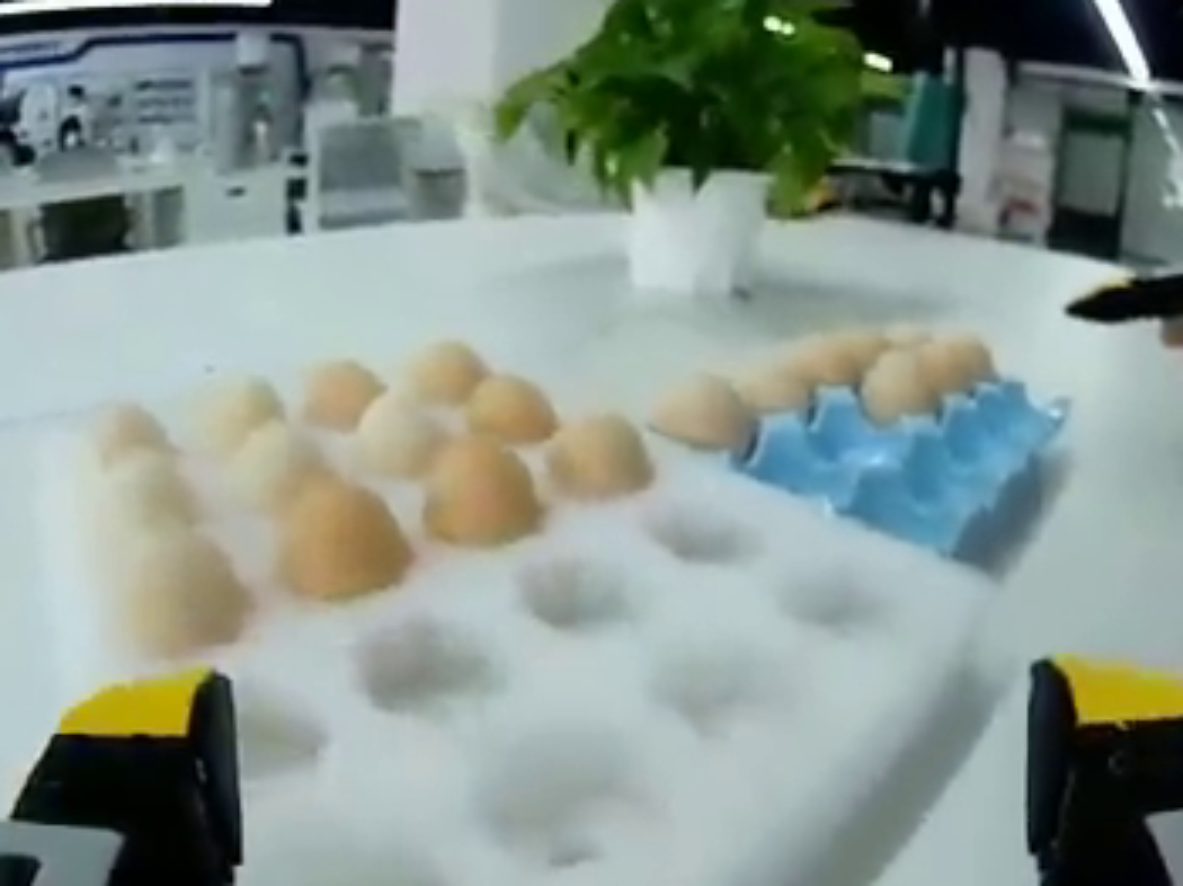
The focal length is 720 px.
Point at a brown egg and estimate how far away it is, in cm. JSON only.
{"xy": [478, 505], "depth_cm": 21.7}
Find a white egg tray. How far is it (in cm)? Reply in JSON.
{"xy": [583, 776], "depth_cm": 13.2}
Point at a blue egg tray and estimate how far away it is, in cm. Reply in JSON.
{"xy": [944, 481], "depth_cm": 28.3}
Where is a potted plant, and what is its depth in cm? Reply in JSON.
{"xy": [711, 99], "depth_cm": 59.8}
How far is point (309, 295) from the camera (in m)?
0.641
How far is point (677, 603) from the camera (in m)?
0.194
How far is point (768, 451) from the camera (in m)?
0.303
